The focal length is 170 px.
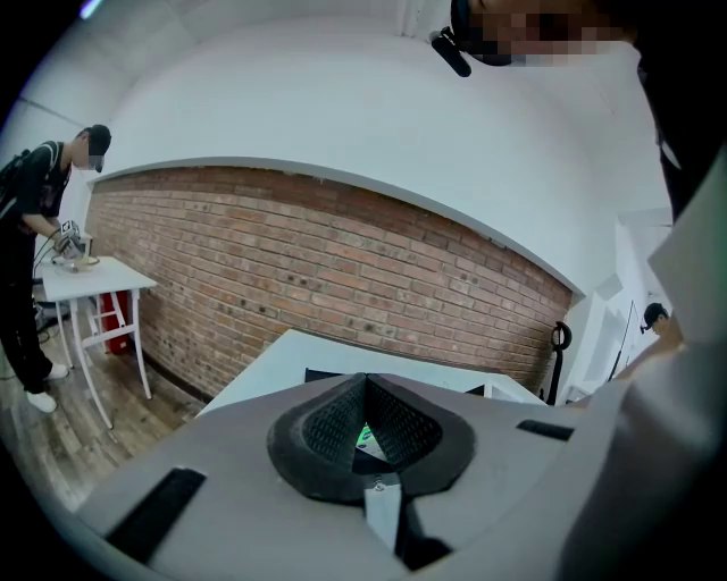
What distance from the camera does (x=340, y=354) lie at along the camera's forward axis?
0.62 metres

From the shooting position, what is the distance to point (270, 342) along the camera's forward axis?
0.73 metres

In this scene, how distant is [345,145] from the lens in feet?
1.78

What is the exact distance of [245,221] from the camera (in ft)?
2.21

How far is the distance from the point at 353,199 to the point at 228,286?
715 mm

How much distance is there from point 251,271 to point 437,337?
0.94 meters

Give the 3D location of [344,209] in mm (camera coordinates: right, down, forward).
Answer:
(-89, -350, 702)

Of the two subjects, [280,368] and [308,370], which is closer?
[308,370]

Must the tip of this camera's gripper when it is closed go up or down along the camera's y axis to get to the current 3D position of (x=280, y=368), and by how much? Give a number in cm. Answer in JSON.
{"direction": "down", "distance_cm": 17.3}

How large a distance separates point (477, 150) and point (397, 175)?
45.1 cm

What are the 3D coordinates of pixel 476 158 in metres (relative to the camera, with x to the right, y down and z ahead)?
(0.500, -0.593, 0.578)

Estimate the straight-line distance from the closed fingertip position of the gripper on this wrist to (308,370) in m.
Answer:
0.32

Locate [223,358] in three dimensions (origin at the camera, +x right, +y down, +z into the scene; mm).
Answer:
(-755, 365, 722)

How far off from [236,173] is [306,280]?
0.67 metres

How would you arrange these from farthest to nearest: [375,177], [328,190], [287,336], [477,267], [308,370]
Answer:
1. [477,267]
2. [328,190]
3. [287,336]
4. [375,177]
5. [308,370]

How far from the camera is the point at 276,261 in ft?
2.31

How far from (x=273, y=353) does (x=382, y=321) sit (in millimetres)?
464

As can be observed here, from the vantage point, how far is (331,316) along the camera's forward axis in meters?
0.74

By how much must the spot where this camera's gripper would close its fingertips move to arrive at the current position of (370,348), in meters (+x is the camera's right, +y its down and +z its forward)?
(0.017, 0.212, 0.627)

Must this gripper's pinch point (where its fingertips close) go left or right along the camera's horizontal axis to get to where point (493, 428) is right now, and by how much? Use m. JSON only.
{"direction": "right", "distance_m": 0.038}

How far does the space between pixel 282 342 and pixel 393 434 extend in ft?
2.00

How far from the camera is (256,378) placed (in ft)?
1.18

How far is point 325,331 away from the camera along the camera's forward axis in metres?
0.75

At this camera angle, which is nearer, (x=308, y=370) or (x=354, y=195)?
(x=308, y=370)

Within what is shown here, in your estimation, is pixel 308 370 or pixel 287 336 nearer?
pixel 308 370

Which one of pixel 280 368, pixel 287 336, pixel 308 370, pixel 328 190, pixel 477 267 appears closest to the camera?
pixel 308 370

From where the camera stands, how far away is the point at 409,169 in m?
0.57
